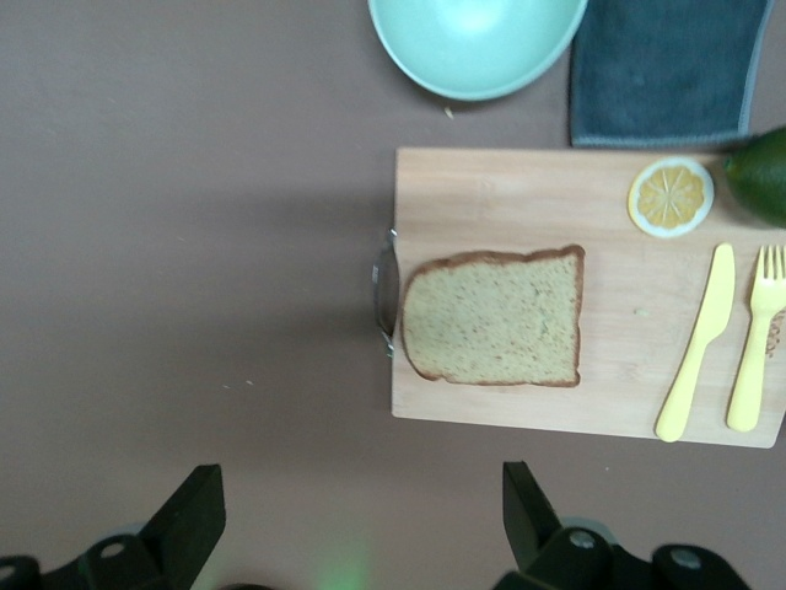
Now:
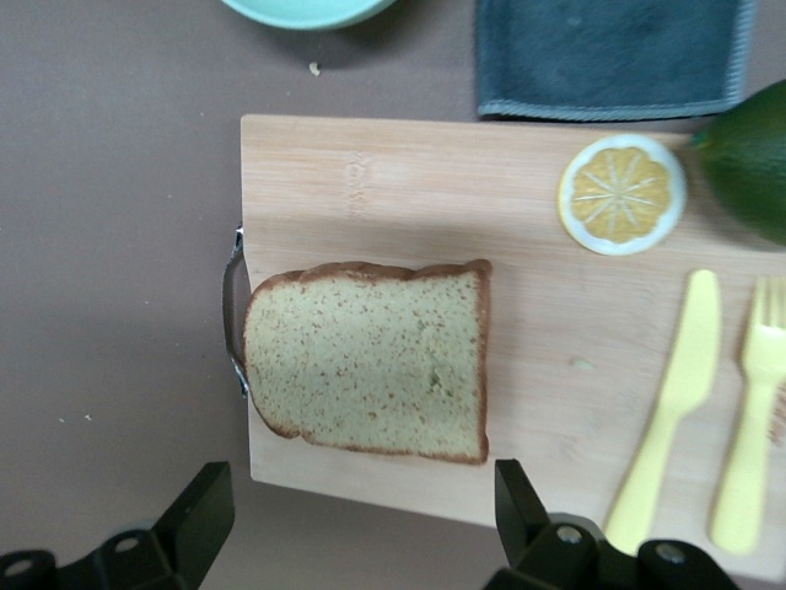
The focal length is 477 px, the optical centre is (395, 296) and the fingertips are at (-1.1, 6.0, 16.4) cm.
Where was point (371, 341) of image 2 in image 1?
[499, 305]
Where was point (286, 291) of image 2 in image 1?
[437, 274]
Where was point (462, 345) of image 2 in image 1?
[564, 304]
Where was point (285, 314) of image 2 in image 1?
[436, 290]
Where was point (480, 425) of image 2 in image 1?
[576, 359]
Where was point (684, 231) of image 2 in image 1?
[712, 219]
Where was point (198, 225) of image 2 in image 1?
[353, 229]
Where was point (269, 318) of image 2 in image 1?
[423, 294]
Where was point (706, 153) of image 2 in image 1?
[733, 174]
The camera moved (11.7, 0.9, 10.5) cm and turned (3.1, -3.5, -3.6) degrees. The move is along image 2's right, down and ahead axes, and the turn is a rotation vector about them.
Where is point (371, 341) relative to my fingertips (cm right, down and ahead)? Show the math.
Match in image 1: (499, 305)
Lens distortion: small
Corrected for the turn = (499, 305) rotated by (-3.1, 3.5, 3.6) degrees = (529, 339)
Disparity in x = 529 - 371 = 158 px
Pixels from centre = 529 - 395 = 134 px
Depth = (focal length · move right - pixels from centre · move ahead) / disparity = (477 · 11.7 - 134 · 10.5) / 158 = (5580.9 - 1407) / 158 = 4173.9 / 158 = 26.4 cm
Right of the camera = (x - centre x) · depth / focal length = (371 - 395) · 26.4 / 477 = -1.3 cm
Down from the camera = (y - centre y) · depth / focal length = (341 - 296) · 26.4 / 477 = 2.5 cm
From the fingertips = (right, down, depth) - fingertips = (-1.3, 2.5, 26.4) - (-1.1, 6.0, 16.4) = (-0.2, -3.5, 10.0) cm
Between the fingers? no
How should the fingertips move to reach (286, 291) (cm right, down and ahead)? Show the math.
Match in image 1: (437, 274)
Lens distortion: small
Corrected for the turn = (437, 274) rotated by (-3.1, 3.5, 3.6) degrees = (467, 303)
Disparity in x = 467 - 286 = 181 px
Pixels from centre = 467 - 395 = 72 px
Depth = (focal length · move right - pixels from centre · move ahead) / disparity = (477 · 11.7 - 72 · 10.5) / 181 = (5580.9 - 756) / 181 = 4824.9 / 181 = 26.7 cm
Right of the camera = (x - centre x) · depth / focal length = (286 - 395) · 26.7 / 477 = -6.1 cm
Down from the camera = (y - centre y) · depth / focal length = (291 - 296) · 26.7 / 477 = -0.3 cm
From the fingertips = (right, down, depth) - fingertips = (-6.1, -0.3, 26.7) - (-1.1, 6.0, 16.4) = (-5.0, -6.3, 10.3) cm
Between the fingers? no
